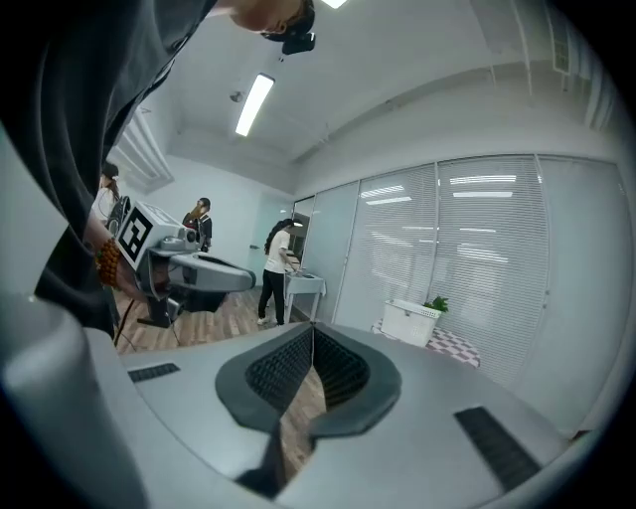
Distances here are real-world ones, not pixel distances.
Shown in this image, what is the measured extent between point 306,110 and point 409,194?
222.6 centimetres

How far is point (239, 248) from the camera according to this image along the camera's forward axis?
3064 mm

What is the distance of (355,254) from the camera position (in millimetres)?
2021

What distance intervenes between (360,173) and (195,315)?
3.173 metres

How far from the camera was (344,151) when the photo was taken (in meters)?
2.519

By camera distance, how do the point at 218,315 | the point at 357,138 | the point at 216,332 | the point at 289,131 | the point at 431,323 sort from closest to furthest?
the point at 431,323
the point at 216,332
the point at 218,315
the point at 357,138
the point at 289,131

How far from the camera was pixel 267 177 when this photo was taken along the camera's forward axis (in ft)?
10.893

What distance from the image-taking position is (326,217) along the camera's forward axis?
264.3cm

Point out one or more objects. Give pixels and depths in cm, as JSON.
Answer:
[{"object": "basket", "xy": [414, 321], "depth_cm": 76.1}]

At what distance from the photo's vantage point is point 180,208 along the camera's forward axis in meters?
2.302

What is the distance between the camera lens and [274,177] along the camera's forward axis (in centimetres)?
342.9

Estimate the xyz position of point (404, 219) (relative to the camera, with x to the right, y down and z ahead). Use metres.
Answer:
(1.010, -0.343, 1.542)

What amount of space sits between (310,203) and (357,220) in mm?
1455

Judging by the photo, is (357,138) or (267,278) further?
(357,138)

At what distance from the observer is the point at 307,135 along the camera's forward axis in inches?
106.03

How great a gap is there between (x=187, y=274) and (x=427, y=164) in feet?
6.980

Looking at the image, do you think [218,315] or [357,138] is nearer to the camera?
[218,315]

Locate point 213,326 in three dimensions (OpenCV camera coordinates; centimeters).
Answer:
(-129.3, 97.2, 154.5)
